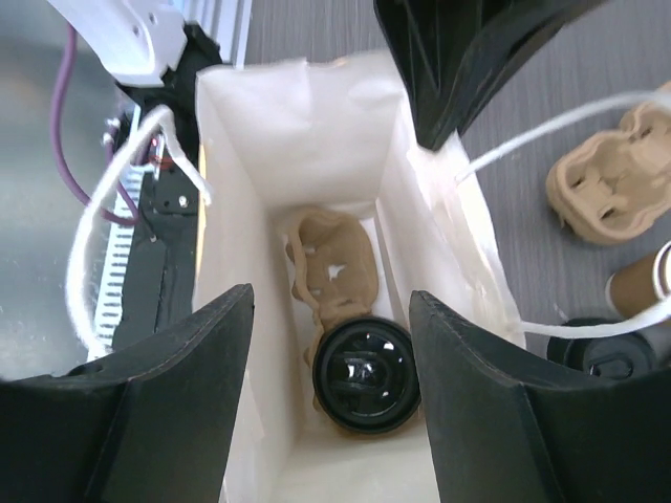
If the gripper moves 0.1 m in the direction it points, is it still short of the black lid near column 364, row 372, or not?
No
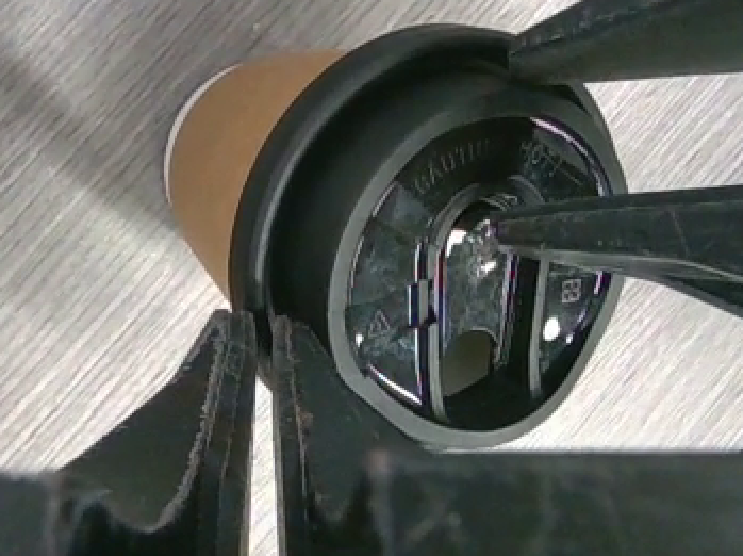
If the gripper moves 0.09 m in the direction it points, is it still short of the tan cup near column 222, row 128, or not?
No
